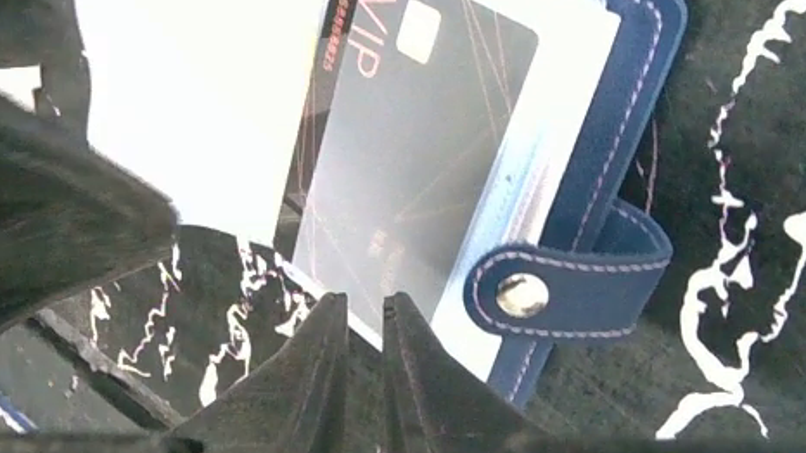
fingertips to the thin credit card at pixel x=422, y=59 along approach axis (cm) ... 4.9
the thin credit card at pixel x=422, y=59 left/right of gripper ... right
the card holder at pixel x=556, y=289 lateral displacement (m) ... right by 0.035
